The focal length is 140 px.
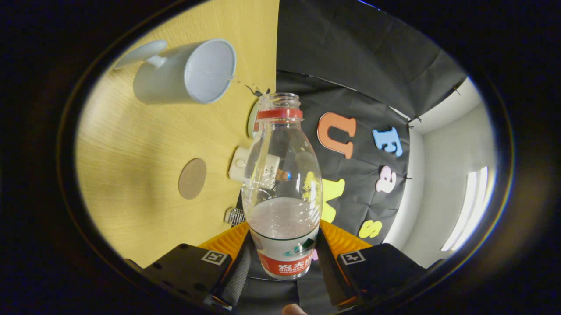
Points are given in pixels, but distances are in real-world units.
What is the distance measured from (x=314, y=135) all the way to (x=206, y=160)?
691 mm

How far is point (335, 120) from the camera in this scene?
91.8cm

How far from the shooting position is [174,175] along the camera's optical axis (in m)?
0.233

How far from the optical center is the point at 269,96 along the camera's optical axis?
3.52 inches

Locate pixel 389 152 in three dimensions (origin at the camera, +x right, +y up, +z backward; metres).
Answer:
(0.922, 0.109, -1.010)

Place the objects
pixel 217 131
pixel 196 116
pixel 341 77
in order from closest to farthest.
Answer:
pixel 196 116 < pixel 217 131 < pixel 341 77

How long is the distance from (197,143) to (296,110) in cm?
29.3

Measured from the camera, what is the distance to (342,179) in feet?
2.937

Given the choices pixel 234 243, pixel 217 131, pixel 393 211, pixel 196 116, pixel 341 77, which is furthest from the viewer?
pixel 393 211

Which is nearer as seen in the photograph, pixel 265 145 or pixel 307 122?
pixel 265 145

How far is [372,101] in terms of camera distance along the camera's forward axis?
3.220 feet

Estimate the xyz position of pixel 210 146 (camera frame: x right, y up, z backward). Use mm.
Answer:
(-202, 52, -351)

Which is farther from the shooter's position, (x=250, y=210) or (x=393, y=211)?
(x=393, y=211)

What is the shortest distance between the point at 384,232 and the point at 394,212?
242 mm

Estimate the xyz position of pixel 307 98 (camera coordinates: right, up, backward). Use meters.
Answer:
(0.155, 0.512, -0.890)

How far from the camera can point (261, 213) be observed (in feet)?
0.307

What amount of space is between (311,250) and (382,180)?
1.164 m

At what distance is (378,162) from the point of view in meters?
0.972

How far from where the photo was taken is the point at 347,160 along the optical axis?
36.03 inches

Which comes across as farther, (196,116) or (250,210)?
(196,116)

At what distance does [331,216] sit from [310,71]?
3.924ft

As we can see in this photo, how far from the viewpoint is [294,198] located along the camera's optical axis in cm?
9.1

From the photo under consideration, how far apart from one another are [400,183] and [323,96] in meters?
1.130
